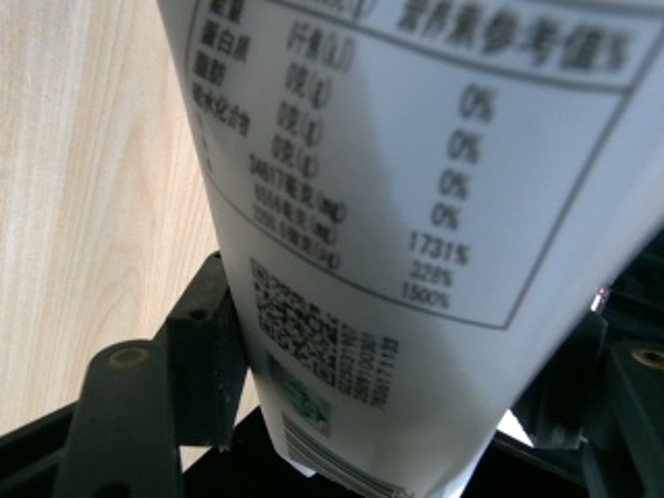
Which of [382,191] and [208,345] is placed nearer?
[382,191]

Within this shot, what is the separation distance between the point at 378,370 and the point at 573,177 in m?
0.038

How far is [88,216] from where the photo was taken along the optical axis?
0.191 meters

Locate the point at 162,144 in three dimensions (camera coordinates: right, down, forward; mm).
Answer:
(-82, -51, 217)

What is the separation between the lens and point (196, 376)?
0.077 m

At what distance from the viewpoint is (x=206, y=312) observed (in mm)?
78

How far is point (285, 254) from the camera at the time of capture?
6.1 cm

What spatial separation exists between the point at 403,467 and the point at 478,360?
3.4 centimetres

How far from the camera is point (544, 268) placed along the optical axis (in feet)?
0.168

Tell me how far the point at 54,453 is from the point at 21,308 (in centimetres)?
14.2

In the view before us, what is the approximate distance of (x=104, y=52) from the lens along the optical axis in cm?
17.0

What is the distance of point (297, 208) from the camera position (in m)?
0.055

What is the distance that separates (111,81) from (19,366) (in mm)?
127

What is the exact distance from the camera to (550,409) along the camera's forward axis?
80 mm

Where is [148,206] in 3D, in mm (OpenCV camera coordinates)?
(-92, -21, 224)

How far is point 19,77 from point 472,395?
0.546 ft

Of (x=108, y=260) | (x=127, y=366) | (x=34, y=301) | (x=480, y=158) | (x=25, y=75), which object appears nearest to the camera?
(x=480, y=158)

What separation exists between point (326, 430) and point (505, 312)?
0.044 metres

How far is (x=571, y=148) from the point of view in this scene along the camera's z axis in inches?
1.68

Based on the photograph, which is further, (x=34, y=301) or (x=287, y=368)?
(x=34, y=301)

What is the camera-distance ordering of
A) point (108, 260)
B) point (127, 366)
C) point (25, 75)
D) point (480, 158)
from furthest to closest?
point (108, 260) > point (25, 75) > point (127, 366) > point (480, 158)

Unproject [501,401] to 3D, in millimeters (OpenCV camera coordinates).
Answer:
(26, 24, 70)
